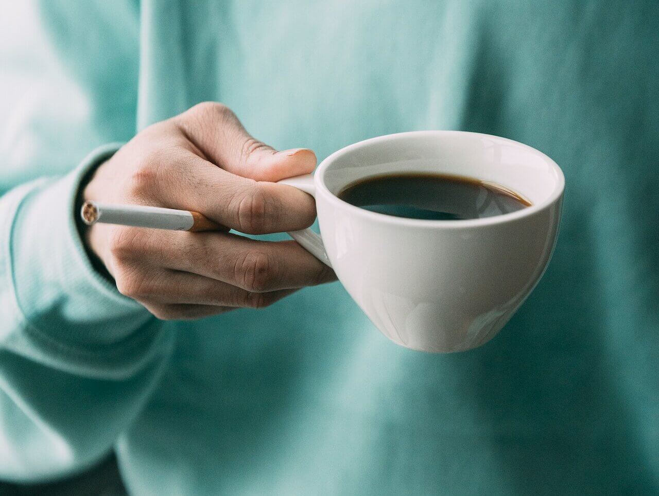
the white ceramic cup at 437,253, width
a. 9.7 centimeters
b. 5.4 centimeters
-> a. 9.7 centimeters
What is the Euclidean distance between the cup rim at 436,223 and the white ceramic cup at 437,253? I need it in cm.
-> 1.2 centimeters
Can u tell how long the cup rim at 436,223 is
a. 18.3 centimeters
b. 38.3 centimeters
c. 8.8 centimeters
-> c. 8.8 centimeters
